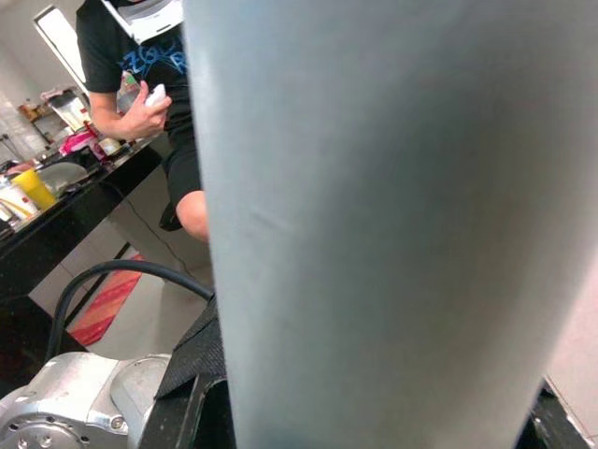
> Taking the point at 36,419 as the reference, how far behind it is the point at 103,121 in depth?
0.800m, approximately.
